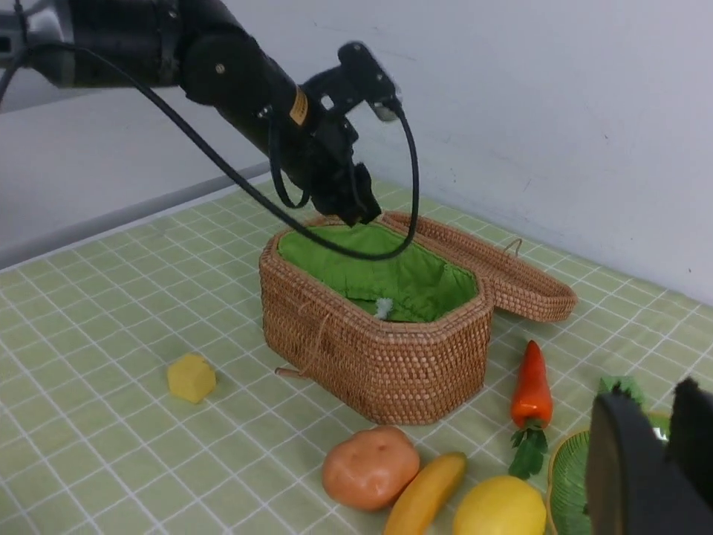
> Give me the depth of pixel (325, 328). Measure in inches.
27.2 inches
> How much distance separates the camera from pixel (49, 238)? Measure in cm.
106.1 centimetres
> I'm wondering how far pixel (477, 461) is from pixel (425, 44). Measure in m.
0.651 metres
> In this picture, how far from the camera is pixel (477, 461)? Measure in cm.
66.1 centimetres
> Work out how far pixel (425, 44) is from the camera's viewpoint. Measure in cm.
103.4 centimetres
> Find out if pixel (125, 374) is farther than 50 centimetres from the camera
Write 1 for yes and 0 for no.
1
